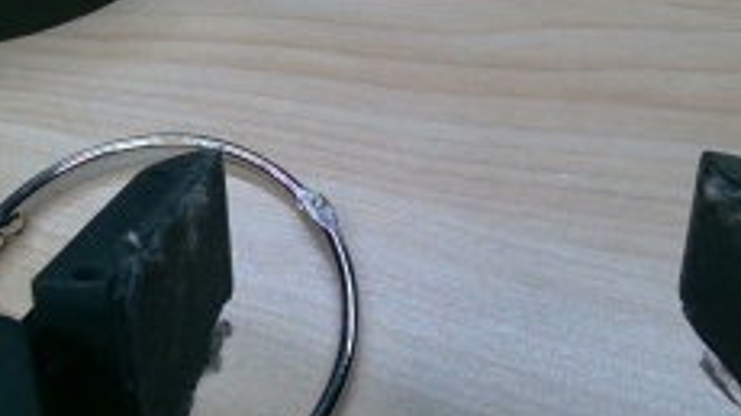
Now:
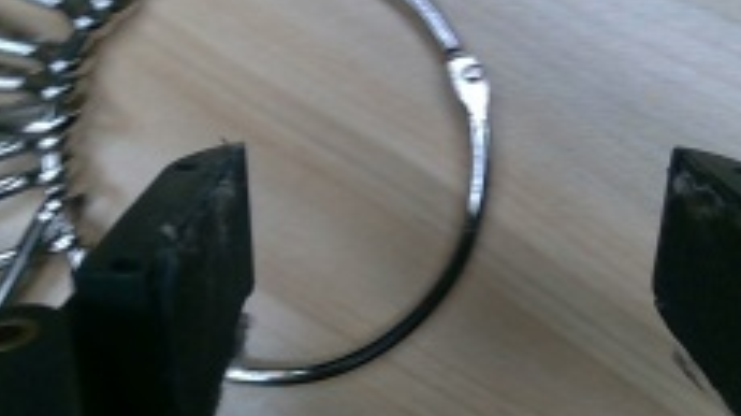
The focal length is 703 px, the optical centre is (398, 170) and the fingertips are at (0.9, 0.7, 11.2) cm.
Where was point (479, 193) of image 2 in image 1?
[351, 291]
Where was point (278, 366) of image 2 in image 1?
out of view
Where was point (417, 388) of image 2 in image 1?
out of view
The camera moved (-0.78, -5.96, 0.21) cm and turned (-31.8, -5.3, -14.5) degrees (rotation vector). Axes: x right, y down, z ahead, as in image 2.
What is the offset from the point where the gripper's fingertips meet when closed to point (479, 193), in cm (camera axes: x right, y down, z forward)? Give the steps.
Same point in image 1: (351, 291)
Lens distortion: small
Without the rotation = (351, 291) rotated by (31.8, 5.3, 14.5) degrees = (438, -119)
Disparity in y = -119 - 193 = -312 px
Pixels from centre = -119 - 170 = -289 px
Depth = (focal length * move down - pixels from centre * move ahead) / disparity = (703 * (-5.96) - (-289) * 0.21) / (-312) = (-4189.88 - (-60.69)) / (-312) = -4129.19 / (-312) = 13.2 cm
Right of the camera = (x - centre x) * depth / focal length = (479 - 398) * 13.2 / 703 = 1.5 cm
Down from the camera = (y - centre y) * depth / focal length = (193 - 170) * 13.2 / 703 = 0.4 cm
Offset = (right, down, depth) - fingertips = (1.5, 0.4, 13.2) - (0.9, 0.7, 11.2) = (0.6, -0.3, 2.0) cm
Between the fingers? no
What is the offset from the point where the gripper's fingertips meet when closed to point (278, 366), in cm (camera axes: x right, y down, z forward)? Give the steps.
Same point in image 1: out of view, so can't triangulate
Depth ≈ 13.6 cm
Right of the camera = (x - centre x) * depth / focal length = (278 - 398) * 13.6 / 703 = -2.3 cm
Down from the camera = (y - centre y) * depth / focal length = (366 - 170) * 13.6 / 703 = 3.8 cm
Offset = (right, down, depth) - fingertips = (-2.3, 3.8, 13.6) - (0.9, 0.7, 11.2) = (-3.2, 3.1, 2.4) cm
Between the fingers? no
